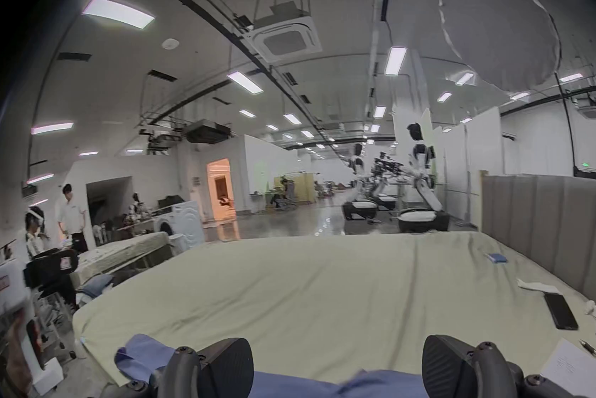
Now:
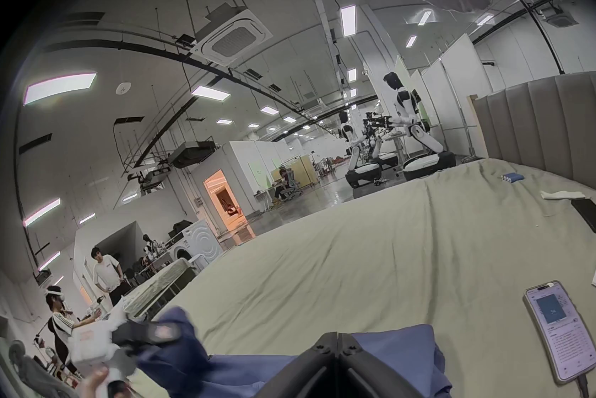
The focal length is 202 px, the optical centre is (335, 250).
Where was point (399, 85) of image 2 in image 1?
[419, 137]
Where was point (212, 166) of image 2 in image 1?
[220, 152]
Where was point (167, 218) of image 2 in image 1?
[161, 186]
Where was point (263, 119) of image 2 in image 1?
[283, 124]
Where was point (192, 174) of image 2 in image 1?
[199, 152]
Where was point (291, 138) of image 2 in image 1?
[303, 152]
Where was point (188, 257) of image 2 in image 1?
[170, 233]
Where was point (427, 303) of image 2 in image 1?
[389, 356]
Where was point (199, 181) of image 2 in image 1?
[203, 162]
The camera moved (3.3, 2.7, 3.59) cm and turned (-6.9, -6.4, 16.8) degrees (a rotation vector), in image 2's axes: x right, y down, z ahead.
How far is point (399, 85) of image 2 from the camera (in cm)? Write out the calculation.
Match in image 1: (419, 137)
Lens distortion: too large to triangulate
Depth by eye ≈ 190.3 cm
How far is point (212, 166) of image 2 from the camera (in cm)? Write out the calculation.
Match in image 1: (220, 152)
Lens distortion: too large to triangulate
Depth by eye ≈ 655.1 cm
